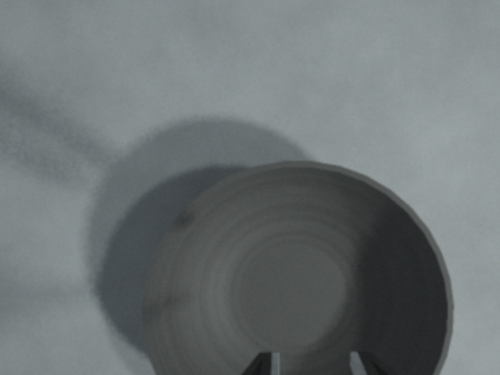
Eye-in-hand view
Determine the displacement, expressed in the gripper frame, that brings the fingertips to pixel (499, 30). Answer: 11.2 cm right, 14.5 cm up and 10.9 cm forward.
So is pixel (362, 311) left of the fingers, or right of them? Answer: Right.
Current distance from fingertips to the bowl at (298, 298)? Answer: Approximately 10.3 cm.
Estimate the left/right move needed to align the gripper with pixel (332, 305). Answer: 1.9 cm right.
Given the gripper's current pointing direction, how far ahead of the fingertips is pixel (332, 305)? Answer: Approximately 10.2 cm.
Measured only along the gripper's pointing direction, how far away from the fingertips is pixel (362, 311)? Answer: Approximately 10.1 cm.
